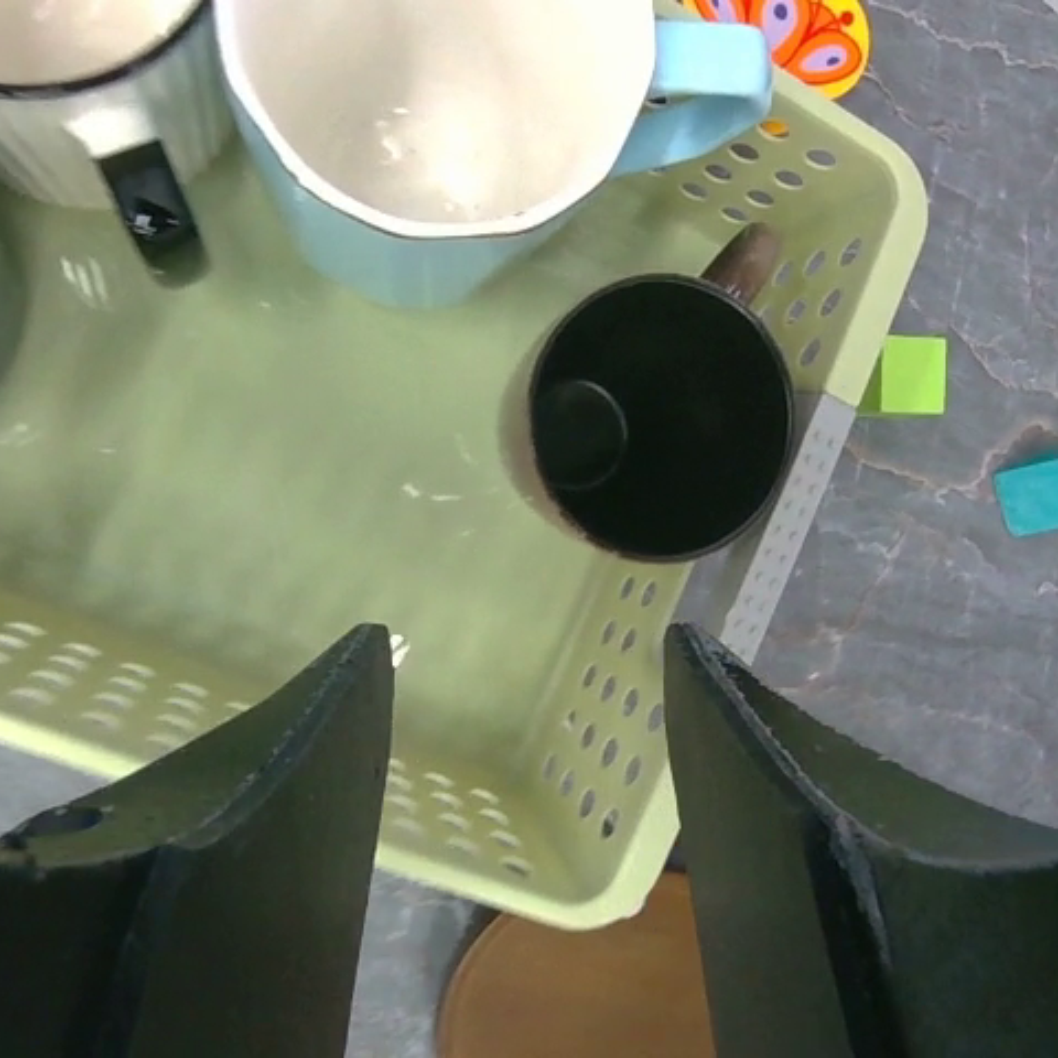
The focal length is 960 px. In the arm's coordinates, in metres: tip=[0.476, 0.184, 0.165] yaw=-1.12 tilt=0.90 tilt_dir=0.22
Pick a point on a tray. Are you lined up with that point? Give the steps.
Tray: at (221, 483)
Spot straight below the gripper: (397, 577)
Offset right in the picture ≈ -0.051 m
Offset up in the picture ≈ 0.028 m
Picture right, in the arm's axes = (cos(yaw), sin(yaw)) = (cos(-1.12), sin(-1.12)) = (0.436, -0.900)
Picture up, in the arm's axes = (-sin(yaw), cos(yaw)) = (0.900, 0.436)
Move = offset right × picture right + offset up × picture up = -0.051 × (0.436, -0.900) + 0.028 × (0.900, 0.436) = (0.003, 0.058) m
Target = tip + move = (0.476, 0.184) + (0.003, 0.058) = (0.479, 0.242) m
Length of the move = √(0.003² + 0.058²) = 0.058 m
Lined up (within 0.02 m)? 0.058 ≥ 0.02, so no
